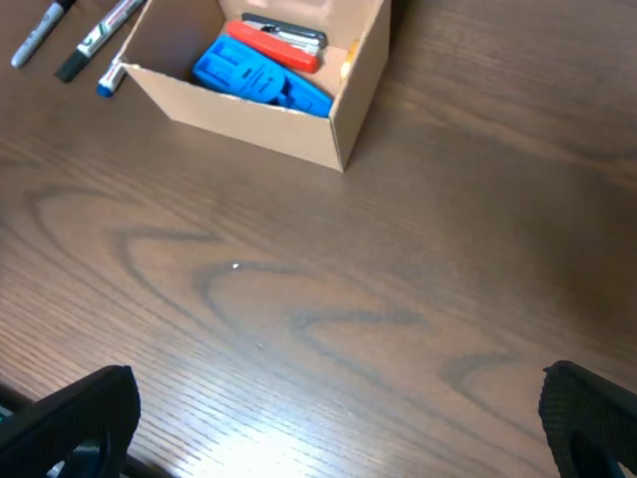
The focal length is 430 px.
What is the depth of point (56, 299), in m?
0.410
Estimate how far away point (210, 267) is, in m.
0.403
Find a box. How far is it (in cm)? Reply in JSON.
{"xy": [181, 24], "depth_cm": 40.6}
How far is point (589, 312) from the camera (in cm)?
35.9
